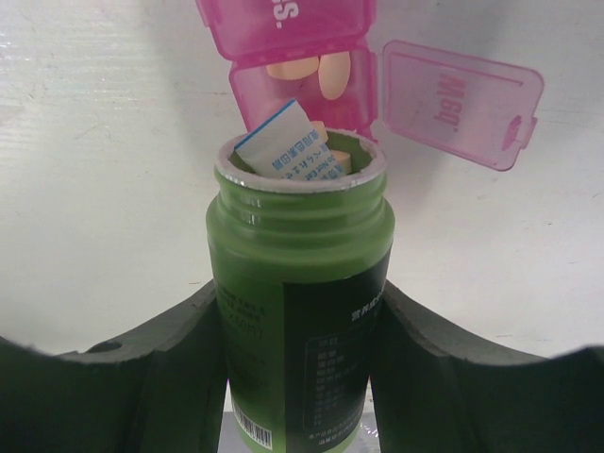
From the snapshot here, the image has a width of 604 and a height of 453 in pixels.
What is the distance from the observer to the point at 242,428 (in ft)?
0.42

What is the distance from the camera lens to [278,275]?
0.08m

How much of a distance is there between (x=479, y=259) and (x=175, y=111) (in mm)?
182

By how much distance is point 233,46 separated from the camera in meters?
0.10

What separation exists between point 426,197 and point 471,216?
3.0cm

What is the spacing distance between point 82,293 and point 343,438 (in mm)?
201

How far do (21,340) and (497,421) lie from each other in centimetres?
37.0

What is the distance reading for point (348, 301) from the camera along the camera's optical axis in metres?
0.09

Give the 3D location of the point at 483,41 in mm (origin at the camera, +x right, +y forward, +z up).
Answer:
(56, 114, 59)

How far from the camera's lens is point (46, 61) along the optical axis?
117mm

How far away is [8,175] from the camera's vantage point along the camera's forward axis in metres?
0.16

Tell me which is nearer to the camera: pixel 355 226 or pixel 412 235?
pixel 355 226

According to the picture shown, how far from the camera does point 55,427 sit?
0.145 ft

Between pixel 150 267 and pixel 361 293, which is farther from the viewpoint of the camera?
pixel 150 267

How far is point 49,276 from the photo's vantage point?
223 millimetres

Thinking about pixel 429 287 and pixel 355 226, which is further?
pixel 429 287

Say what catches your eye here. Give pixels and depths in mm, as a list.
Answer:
- containers [283, 19]: 88 mm
- green pill bottle [297, 283]: 84 mm

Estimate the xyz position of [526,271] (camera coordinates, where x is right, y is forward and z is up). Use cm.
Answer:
(14.0, 22.8, -2.5)
